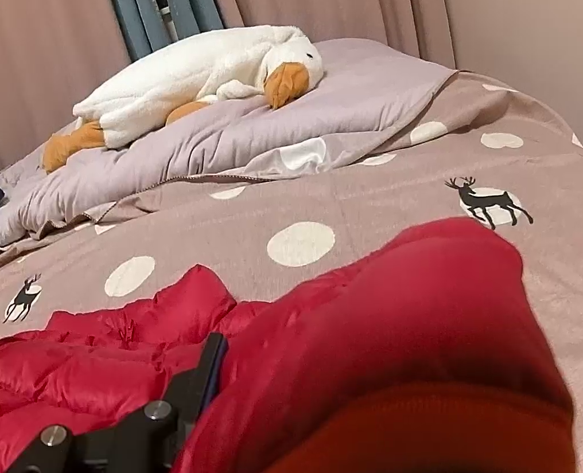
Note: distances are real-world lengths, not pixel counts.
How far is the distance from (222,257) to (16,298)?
35.2 cm

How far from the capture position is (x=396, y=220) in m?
0.35

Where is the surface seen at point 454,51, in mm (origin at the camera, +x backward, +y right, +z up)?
(-1261, 712, 809)

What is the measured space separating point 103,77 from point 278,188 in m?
1.22

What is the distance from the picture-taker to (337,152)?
49.0 centimetres

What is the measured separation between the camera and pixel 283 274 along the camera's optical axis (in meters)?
0.33

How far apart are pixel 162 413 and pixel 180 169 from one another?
0.50m

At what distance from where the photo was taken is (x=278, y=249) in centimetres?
35.7

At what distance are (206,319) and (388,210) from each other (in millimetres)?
222

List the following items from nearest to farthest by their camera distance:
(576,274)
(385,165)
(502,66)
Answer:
(576,274), (385,165), (502,66)

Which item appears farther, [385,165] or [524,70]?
[524,70]

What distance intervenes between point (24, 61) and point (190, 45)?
1.07 meters

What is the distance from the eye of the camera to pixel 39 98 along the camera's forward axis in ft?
3.87

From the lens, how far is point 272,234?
0.38m

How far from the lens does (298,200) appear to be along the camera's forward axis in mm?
423

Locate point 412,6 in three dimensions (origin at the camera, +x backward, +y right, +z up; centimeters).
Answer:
(-116.4, 50.4, 95.1)

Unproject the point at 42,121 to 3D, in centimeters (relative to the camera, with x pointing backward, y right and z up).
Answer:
(-123.6, -110.3, 53.7)

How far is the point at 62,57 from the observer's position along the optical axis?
111.8 centimetres

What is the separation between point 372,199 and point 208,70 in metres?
0.50

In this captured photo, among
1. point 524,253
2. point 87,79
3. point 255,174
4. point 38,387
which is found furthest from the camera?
point 87,79

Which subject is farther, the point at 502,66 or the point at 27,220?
the point at 502,66

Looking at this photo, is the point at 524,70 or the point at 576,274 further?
the point at 524,70

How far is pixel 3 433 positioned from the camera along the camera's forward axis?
8.7cm
